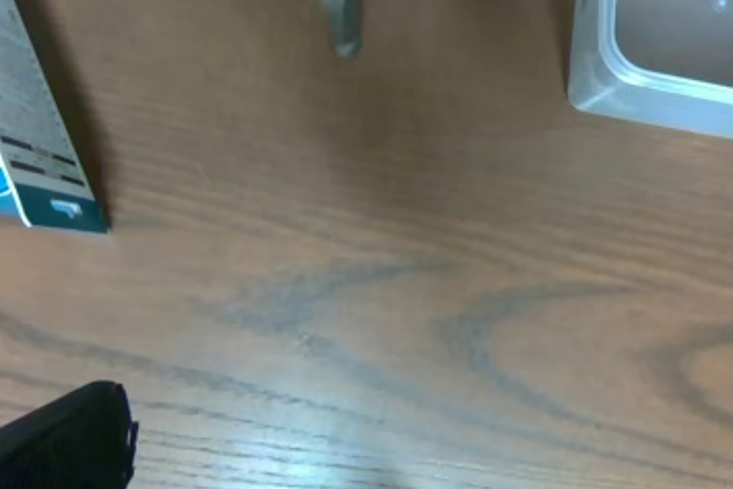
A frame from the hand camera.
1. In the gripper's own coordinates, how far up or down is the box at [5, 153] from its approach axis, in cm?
Down by 3.8 centimetres
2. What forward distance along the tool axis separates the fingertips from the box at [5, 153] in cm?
16.7 centimetres
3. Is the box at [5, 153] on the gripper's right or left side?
Left
